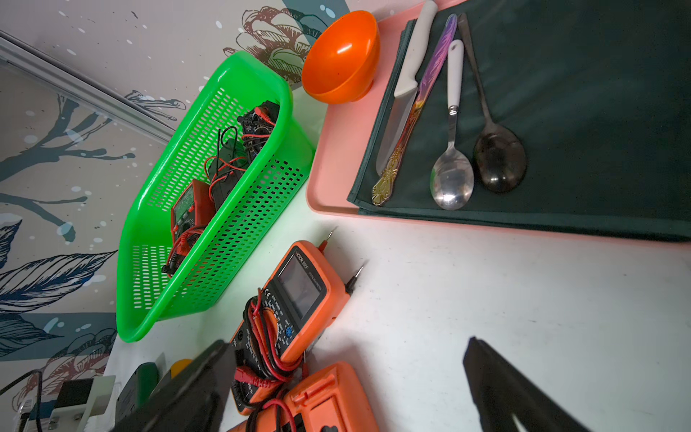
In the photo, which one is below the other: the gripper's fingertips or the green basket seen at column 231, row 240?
the gripper's fingertips
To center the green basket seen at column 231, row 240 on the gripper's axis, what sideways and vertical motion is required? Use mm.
152 millimeters left, 81 millimeters down
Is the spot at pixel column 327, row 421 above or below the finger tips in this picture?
below
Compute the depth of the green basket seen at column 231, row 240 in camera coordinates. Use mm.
314 millimeters
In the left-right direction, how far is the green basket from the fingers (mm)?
152 millimeters left
